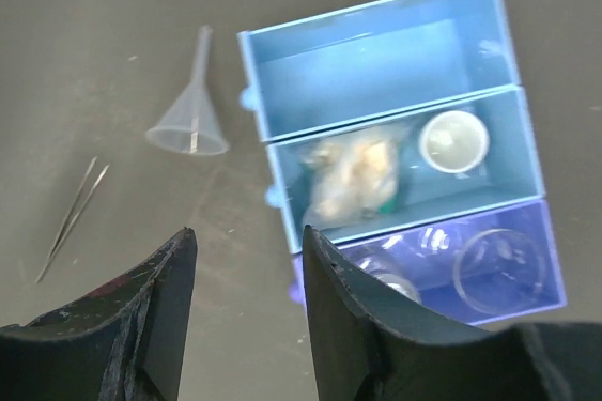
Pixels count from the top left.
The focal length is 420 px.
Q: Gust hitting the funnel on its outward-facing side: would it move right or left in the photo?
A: right
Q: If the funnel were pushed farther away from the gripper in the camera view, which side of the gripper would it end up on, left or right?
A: left
